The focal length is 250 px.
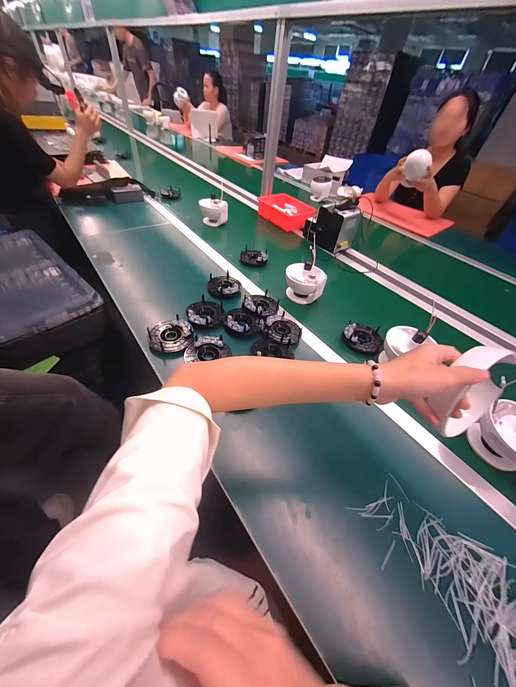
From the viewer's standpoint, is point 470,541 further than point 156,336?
No

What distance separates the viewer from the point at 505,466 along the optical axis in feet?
1.55

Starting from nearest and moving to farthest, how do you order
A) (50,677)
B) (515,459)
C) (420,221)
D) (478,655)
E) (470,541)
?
(50,677) < (478,655) < (470,541) < (515,459) < (420,221)

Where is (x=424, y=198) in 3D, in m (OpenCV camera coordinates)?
(0.905, -0.785, 1.345)

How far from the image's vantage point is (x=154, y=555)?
0.15 meters

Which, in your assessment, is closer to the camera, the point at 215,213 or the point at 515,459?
the point at 515,459

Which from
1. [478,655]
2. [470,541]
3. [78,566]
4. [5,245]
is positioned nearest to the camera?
[78,566]

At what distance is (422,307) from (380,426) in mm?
485

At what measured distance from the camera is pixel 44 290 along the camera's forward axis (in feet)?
2.62

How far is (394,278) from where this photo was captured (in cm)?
91.4

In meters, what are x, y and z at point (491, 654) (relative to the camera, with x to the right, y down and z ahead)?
(0.292, 0.391, 0.311)

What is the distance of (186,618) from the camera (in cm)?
15.5

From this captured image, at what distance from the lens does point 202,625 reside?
151mm

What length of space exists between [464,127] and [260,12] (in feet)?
3.50

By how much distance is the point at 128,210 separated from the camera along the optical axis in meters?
1.15

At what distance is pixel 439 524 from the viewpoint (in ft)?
1.30

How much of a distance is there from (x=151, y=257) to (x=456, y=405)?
3.825ft

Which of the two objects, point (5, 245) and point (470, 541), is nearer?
point (470, 541)

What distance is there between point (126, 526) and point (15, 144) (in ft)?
5.17

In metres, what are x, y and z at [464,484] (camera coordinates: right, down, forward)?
(0.371, 0.253, 0.445)

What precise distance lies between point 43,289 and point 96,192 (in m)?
0.59

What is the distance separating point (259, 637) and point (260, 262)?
2.837 ft

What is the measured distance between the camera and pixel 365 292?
37.08 inches
